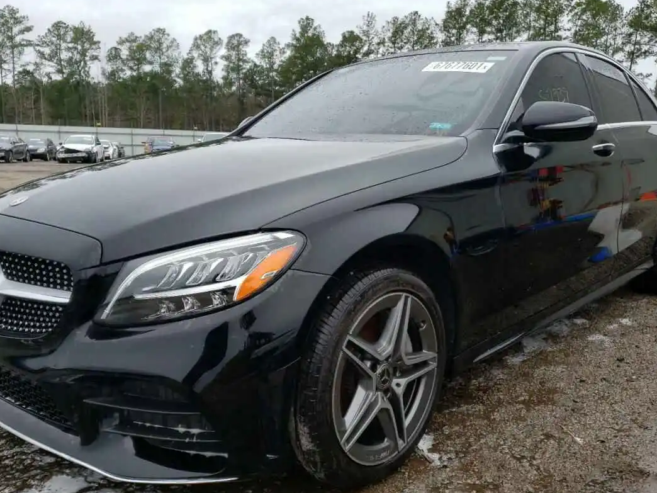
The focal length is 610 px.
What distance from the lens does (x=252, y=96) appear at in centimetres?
7502

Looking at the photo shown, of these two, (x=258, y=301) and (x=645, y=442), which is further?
(x=645, y=442)

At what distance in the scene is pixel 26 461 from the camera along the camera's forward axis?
2.08 m

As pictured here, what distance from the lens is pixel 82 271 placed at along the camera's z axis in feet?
5.20

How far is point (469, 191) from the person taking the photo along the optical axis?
2.17 meters

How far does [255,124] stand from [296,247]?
172 centimetres

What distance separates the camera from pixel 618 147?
314cm

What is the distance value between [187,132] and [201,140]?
59.3 meters

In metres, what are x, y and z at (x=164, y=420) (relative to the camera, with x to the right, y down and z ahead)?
(-0.42, 0.45, 1.55)

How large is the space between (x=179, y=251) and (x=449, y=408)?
1451mm

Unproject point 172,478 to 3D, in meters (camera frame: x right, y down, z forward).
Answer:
(-0.40, 0.60, 1.56)

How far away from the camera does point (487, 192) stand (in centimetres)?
224

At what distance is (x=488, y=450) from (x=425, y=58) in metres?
1.90

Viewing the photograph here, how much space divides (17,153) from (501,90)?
3264 cm

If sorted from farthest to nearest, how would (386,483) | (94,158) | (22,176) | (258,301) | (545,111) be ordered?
(94,158) → (22,176) → (545,111) → (386,483) → (258,301)

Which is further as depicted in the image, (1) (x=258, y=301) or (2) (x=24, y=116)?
(2) (x=24, y=116)

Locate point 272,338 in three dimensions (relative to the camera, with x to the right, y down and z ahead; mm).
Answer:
(-145, 239, 1575)

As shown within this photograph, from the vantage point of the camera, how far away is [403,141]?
2319 mm

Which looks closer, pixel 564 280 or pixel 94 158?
pixel 564 280

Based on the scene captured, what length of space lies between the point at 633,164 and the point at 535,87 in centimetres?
93

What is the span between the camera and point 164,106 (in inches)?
2961

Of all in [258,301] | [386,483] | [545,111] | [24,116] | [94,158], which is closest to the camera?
[258,301]

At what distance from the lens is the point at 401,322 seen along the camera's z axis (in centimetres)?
194
